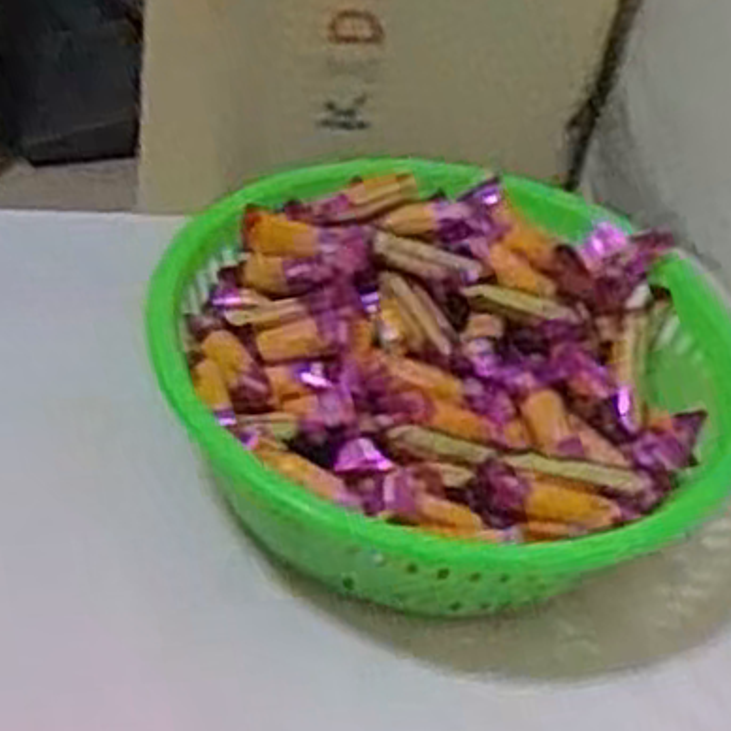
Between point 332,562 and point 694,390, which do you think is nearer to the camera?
point 332,562

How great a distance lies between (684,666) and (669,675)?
0.011 m

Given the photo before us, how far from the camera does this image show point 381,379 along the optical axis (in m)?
0.812

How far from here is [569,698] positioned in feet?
2.524

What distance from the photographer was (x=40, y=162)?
1.884m

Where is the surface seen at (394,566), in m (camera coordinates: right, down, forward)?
(0.015, 0.104, 0.727)

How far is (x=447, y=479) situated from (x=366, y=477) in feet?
0.144

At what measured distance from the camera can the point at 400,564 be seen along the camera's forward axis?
28.29 inches

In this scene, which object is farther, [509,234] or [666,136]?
[666,136]

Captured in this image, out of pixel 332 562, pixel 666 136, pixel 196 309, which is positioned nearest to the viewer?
pixel 332 562

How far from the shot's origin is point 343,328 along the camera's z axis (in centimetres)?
81.5

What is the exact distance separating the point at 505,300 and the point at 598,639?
208 millimetres

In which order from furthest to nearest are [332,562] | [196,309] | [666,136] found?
[666,136] > [196,309] > [332,562]

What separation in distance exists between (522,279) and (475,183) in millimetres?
95

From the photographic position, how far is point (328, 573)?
0.766 meters

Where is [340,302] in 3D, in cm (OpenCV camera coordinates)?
(-1.5, -3.6, 81.9)

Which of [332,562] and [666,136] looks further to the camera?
[666,136]

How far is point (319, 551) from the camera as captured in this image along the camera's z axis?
76.1 centimetres

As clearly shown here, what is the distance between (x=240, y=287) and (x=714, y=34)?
0.651m

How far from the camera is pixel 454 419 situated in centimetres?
81.7

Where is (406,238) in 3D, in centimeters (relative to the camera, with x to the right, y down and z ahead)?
(2.4, -7.7, 86.7)

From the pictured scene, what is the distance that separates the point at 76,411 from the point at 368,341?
0.182 m

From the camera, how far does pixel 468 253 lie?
0.872 metres
